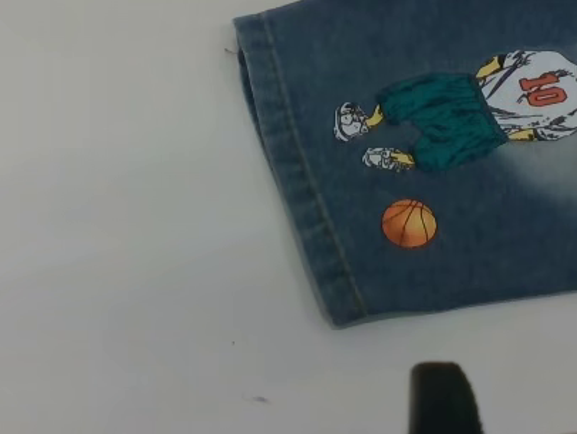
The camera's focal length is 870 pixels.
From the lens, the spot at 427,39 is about 469mm away.
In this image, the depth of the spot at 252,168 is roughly 452mm.
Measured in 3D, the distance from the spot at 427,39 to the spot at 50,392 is 262mm.
